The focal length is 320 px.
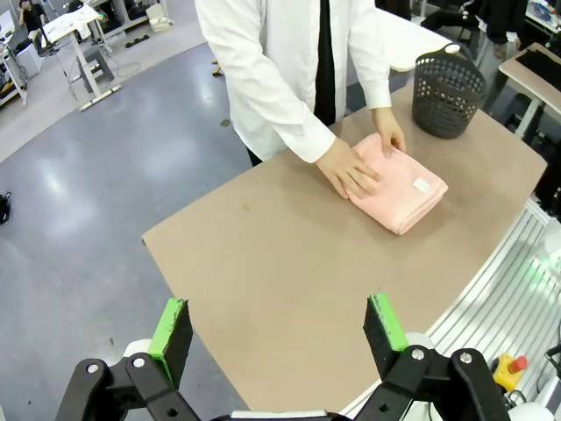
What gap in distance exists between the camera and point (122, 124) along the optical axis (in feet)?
7.921

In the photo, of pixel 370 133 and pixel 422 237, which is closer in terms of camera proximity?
pixel 422 237

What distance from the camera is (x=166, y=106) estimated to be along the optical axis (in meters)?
2.500

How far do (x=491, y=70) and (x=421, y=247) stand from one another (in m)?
1.914

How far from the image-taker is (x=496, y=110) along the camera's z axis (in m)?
2.351

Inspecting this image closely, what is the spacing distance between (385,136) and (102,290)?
162.4cm

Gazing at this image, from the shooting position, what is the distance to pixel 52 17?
151.72 inches

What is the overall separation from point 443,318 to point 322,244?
39.3cm

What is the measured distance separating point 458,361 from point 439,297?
62.1cm

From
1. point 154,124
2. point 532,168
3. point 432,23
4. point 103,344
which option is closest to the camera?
point 532,168

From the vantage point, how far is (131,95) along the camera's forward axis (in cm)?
267.8

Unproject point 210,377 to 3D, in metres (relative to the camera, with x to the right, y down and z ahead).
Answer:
(-0.310, 0.727, 1.281)

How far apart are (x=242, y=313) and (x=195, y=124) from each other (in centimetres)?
201.0

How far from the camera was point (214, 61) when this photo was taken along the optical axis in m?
2.893

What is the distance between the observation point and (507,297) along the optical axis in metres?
0.728

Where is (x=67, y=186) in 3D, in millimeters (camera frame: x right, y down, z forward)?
(-1634, -228, 2052)

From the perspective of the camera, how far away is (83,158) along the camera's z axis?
2.208 metres

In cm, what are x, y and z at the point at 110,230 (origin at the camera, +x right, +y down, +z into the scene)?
(-106.3, 8.9, 180.5)

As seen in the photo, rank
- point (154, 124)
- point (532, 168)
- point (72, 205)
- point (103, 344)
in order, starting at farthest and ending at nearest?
point (154, 124), point (72, 205), point (103, 344), point (532, 168)

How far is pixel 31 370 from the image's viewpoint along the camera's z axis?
1.266 m

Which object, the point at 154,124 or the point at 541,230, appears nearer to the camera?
the point at 541,230

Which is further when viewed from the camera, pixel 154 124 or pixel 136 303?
pixel 154 124

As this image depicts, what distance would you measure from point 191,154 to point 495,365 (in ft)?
6.843
